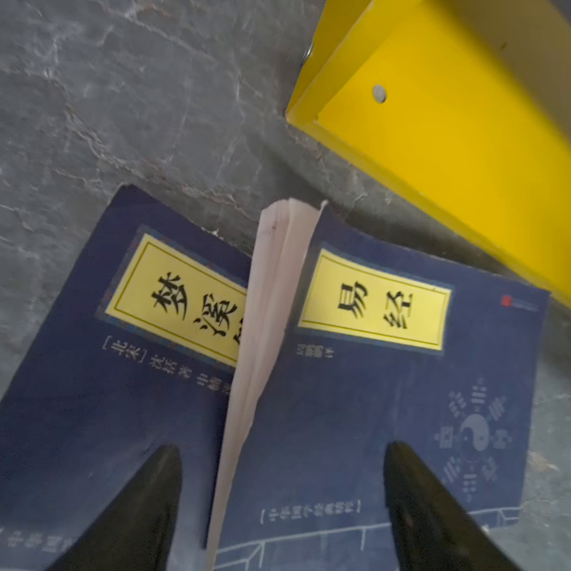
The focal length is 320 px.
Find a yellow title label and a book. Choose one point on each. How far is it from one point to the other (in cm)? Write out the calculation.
Yellow title label: pixel (361, 302), depth ≈ 14.4 cm
Book: pixel (390, 339), depth ≈ 15.1 cm
Gap across the image ≈ 2.3 cm
Depth gap = 15.1 - 14.4 = 0.7 cm
Distance = √(gap across the image² + depth gap²) = √(2.3² + 0.7²) = 2.4 cm
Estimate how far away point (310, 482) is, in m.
0.130
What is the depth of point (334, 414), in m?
0.136
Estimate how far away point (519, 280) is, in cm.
23.7
